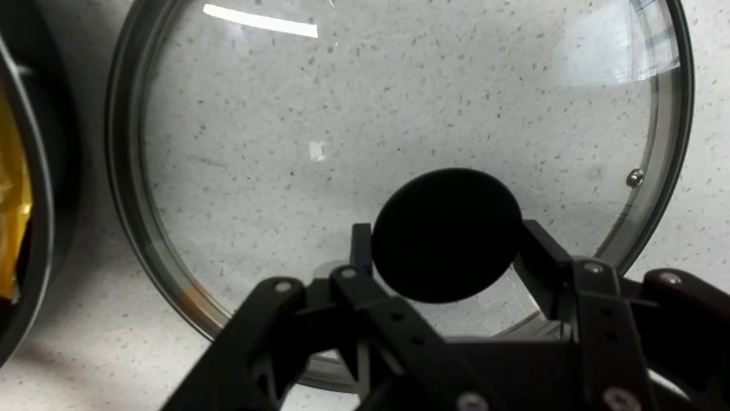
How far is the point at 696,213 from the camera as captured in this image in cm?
25.2

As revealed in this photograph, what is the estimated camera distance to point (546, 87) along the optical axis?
0.683ft

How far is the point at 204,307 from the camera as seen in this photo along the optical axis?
8.78 inches

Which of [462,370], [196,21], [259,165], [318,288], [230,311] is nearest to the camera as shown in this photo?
[462,370]

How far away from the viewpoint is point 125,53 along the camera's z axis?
6.79 inches

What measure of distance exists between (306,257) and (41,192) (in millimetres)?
124

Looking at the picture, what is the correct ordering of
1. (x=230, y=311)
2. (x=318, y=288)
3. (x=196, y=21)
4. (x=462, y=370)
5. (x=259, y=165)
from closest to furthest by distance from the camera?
(x=462, y=370), (x=318, y=288), (x=196, y=21), (x=259, y=165), (x=230, y=311)

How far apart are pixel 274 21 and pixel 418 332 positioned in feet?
0.491

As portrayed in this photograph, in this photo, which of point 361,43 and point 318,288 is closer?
point 318,288

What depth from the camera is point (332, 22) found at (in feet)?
0.607

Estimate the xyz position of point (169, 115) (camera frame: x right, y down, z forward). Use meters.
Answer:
(-0.092, -0.042, 0.193)

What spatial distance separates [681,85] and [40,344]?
1.199ft

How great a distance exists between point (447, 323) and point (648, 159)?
14.7cm

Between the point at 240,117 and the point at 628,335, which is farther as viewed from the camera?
the point at 240,117

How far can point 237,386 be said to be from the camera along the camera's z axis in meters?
0.083

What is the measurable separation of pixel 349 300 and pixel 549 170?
16.4 centimetres

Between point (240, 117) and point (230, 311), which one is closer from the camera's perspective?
point (240, 117)

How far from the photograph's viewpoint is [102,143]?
0.638ft

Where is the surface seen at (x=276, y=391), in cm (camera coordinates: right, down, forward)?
(-2.2, 4.6, 10.3)

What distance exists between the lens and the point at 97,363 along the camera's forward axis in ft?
0.806

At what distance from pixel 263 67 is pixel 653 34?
0.187 metres

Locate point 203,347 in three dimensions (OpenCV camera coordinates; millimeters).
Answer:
(-98, 85, 250)

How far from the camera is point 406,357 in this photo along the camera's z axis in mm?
84
